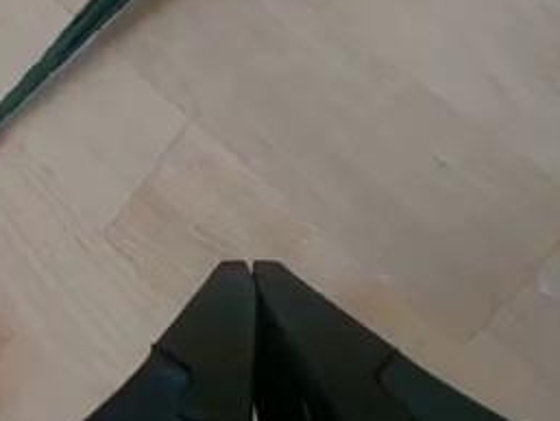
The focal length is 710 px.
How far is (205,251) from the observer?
0.675 ft

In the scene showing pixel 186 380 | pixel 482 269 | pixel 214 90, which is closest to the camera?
pixel 186 380

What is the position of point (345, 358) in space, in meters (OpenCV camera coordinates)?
(0.006, 0.015, 0.075)

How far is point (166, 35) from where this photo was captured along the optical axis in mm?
213

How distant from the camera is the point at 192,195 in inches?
8.18

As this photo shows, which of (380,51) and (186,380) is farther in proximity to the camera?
(380,51)

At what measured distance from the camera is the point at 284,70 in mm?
201

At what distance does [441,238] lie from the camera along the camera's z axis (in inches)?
7.33

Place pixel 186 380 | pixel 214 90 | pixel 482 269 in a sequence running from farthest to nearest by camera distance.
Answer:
1. pixel 214 90
2. pixel 482 269
3. pixel 186 380

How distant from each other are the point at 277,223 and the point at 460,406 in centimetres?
13.4

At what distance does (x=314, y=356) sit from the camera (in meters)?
0.075

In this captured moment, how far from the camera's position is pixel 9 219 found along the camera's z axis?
228 mm

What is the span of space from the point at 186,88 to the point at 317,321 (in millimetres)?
139

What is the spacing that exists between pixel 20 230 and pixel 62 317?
0.033 metres

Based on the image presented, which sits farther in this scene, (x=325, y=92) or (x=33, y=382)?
(x=33, y=382)

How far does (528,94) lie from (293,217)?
0.221ft

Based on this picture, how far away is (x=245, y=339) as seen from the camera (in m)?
0.078

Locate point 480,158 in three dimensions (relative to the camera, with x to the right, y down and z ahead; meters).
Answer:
(0.050, -0.014, 0.184)

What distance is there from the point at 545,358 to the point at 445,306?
0.082ft

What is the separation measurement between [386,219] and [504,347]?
4.2cm

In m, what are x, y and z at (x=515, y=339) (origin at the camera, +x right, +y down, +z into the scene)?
(0.056, 0.031, 0.180)

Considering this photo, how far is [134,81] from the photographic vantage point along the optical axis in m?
0.216
